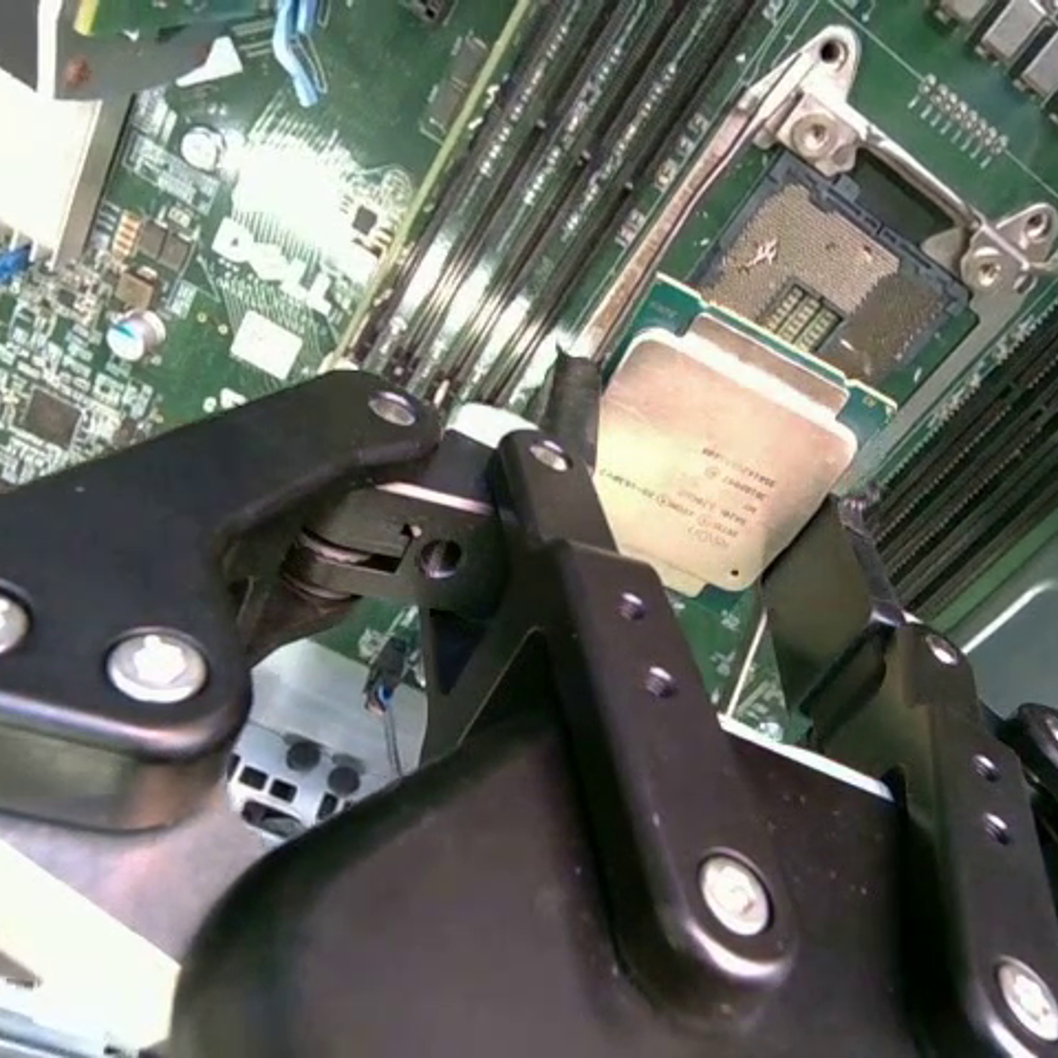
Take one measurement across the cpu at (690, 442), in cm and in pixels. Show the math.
Physical span ≈ 4.1 cm
Opposite edges: (604, 394), (814, 511)
Span in the image = √((814 − 604)² + (511 − 394)²) = 240 px
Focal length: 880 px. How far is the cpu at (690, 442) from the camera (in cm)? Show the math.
Distance = focal length × physical span / span in the image = 880 × 4.1 / 240 = 15.0 cm
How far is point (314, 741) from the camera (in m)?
0.283
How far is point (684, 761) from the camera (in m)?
0.069
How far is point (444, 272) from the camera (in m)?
0.183
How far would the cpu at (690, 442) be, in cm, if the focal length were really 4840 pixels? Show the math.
Distance = focal length × physical span / span in the image = 4840 × 4.1 / 240 = 82.7 cm
